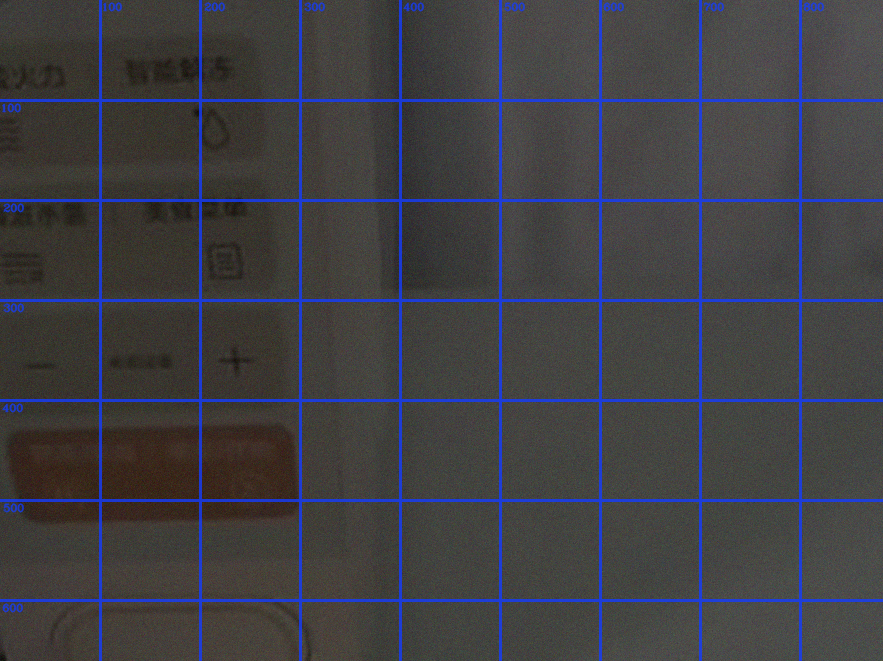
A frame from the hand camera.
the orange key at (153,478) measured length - 5.9cm
